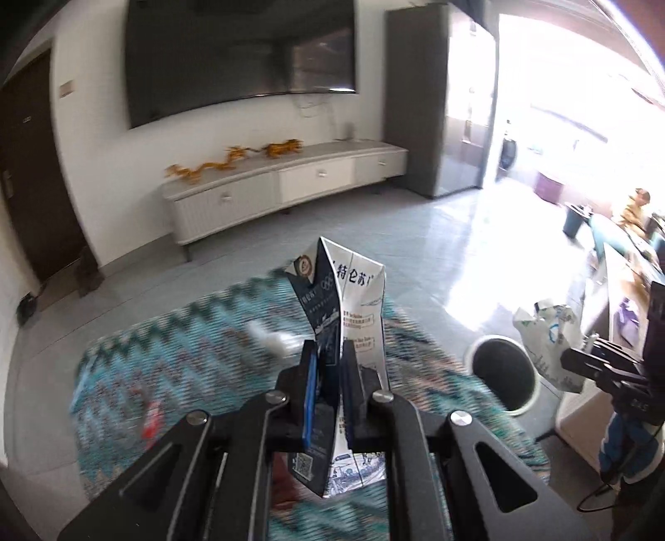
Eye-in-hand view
**Question:** is the camera less than 300 cm away from the spot at pixel (400, 207)
**Answer:** yep

**Question:** Estimate how far from the lens the spot at pixel (340, 238) is.
**Answer:** 146.7 cm

**Question:** quick q: the spot at pixel (479, 179) farther from cam than the spot at pixel (405, 327)?
**Answer:** yep

**Question:** From the camera, how far is the rug at (175, 366)?
**Answer:** 32.6 cm

**Question:** I want to know how far the rug at (175, 366) is from the spot at pixel (400, 207).
**Answer:** 182.0 cm

